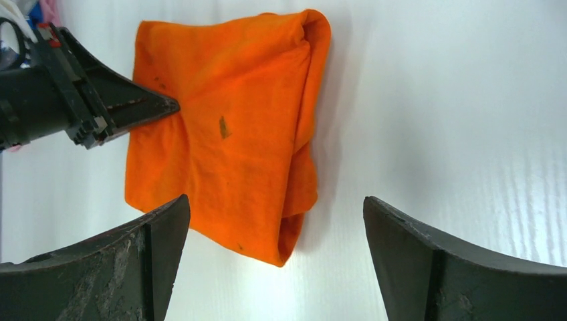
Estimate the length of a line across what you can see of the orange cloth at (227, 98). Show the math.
Actual size: about 20.9 cm
Edges: (215, 240), (234, 20)
Size in the image = sqrt((234 - 215)^2 + (240 - 20)^2) = 221 px
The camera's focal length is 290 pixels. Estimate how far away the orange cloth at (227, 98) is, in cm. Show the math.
Distance from the camera = focal length * actual size / size in the image = 290 * 20.9 / 221 = 27.4 cm
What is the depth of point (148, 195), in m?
0.32
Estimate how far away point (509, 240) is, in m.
0.18
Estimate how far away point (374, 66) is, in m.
0.23
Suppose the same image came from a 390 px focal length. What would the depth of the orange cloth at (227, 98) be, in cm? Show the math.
Distance from the camera = focal length * actual size / size in the image = 390 * 20.9 / 221 = 36.9 cm
